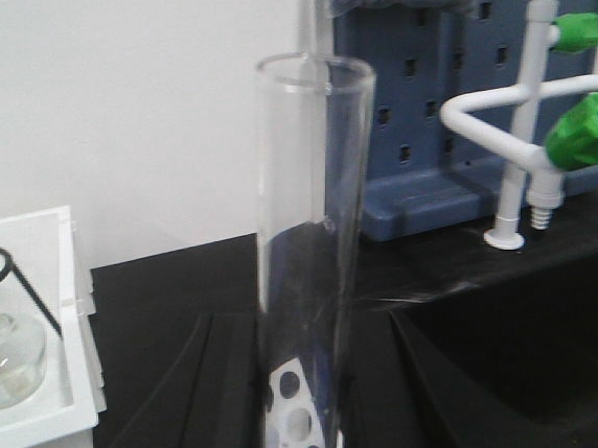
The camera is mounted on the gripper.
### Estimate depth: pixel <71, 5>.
It's 49.4 cm away.

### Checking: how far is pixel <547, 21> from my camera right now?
It's about 49.2 cm away.

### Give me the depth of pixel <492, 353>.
Close to 60.5 cm.

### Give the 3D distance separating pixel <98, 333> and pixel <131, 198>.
It's about 16.0 cm.

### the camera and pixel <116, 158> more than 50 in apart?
no

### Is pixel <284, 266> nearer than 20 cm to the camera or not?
yes

